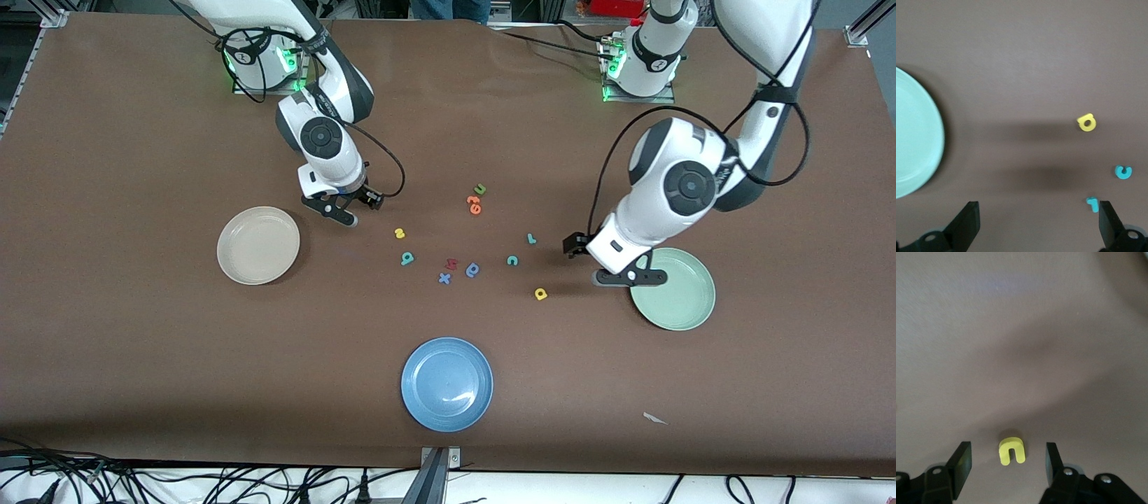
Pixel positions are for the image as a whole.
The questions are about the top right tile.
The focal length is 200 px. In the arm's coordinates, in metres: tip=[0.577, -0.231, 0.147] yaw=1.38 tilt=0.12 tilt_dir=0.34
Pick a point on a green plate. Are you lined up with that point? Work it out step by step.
Green plate: pixel (904, 136)
Where the gripper would land: (1039, 149)
Error right in the image ≈ -0.195 m
Error up in the image ≈ 0.029 m
Image right, in the arm's axes = (cos(yaw), sin(yaw)) = (cos(1.38), sin(1.38)) = (0.190, 0.982)
Image up, in the arm's axes = (-sin(yaw), cos(yaw)) = (-0.982, 0.190)
Move = error right × image right + error up × image up = -0.195 × (0.190, 0.982) + 0.029 × (-0.982, 0.190) = (-0.066, -0.186) m
Target = tip + move = (0.577, -0.231) + (-0.066, -0.186) = (0.511, -0.417) m
Distance to move = √((-0.066)² + (-0.186)²) = 0.197 m
Lined up (within 0.02 m)? 0.197 ≥ 0.02, so no
